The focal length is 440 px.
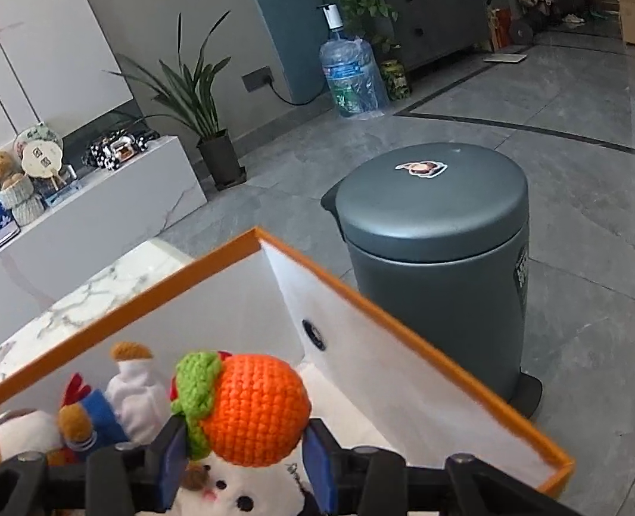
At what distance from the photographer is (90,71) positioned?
154.4 cm

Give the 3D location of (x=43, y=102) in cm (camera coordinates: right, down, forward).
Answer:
(-103.2, -65.6, 144.8)

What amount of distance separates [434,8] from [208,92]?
1.606m

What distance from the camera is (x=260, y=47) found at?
2074 millimetres

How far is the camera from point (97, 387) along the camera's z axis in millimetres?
240

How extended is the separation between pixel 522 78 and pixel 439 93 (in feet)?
1.802

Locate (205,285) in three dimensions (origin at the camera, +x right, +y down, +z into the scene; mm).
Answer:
(-66, 16, 261)

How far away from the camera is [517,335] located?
58.8 cm

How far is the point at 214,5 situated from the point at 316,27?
1.993 ft

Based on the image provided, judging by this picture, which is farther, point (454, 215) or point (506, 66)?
point (506, 66)

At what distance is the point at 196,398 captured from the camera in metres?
0.125

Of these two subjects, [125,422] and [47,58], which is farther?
[47,58]

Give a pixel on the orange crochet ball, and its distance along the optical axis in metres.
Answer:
[255, 409], 0.124 metres

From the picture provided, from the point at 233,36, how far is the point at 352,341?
2104mm

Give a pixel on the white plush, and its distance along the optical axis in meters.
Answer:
(238,501), 0.173 meters

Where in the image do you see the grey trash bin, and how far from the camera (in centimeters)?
(433, 254), 47.0 centimeters

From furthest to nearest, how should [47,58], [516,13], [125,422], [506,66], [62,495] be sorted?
[516,13], [506,66], [47,58], [125,422], [62,495]

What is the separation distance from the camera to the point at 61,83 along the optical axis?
147.8cm

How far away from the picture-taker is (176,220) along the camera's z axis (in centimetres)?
169.7

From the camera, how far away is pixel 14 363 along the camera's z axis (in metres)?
0.443
